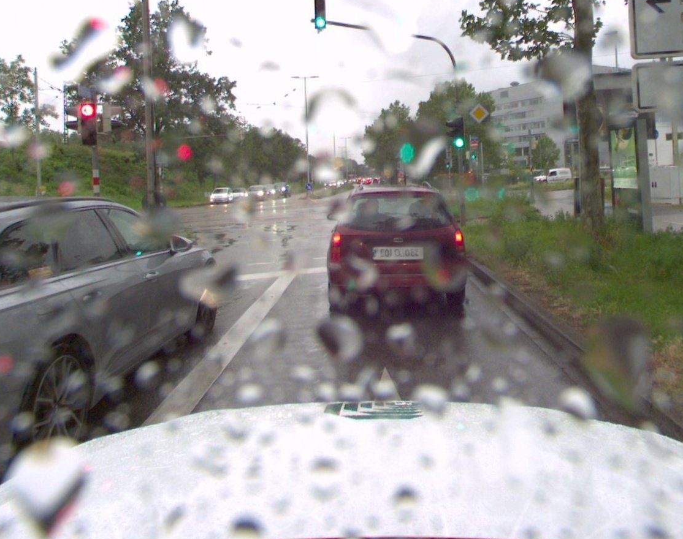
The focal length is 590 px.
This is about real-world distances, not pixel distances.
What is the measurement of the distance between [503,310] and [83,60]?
2510 inches

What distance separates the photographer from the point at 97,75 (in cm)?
6078

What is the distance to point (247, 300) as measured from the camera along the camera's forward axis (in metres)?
7.77

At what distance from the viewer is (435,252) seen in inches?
257

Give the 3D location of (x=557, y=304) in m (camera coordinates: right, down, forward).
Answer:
(2.37, 0.36, 6.54)

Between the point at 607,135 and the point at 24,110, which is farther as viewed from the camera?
the point at 24,110

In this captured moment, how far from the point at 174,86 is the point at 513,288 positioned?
56797mm

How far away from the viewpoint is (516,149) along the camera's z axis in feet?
21.0

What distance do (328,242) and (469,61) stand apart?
10710 mm

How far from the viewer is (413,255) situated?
6.53m

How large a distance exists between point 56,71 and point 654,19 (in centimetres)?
6345

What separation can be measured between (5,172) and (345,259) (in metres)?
45.4

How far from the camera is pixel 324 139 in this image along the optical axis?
21.2ft

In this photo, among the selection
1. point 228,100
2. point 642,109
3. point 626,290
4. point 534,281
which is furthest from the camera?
point 228,100

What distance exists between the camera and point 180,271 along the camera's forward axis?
5.28 metres

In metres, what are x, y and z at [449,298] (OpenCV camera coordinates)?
(1.22, 0.30, 6.72)

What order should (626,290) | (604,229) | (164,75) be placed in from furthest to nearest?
(164,75), (604,229), (626,290)

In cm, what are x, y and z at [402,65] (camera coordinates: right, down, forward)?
(170, -549, 1560)

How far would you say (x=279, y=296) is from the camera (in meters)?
8.08

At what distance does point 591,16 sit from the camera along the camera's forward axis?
232 inches

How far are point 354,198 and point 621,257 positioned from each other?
4330 millimetres

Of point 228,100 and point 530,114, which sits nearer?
point 530,114

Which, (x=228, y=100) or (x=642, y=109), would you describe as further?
(x=228, y=100)
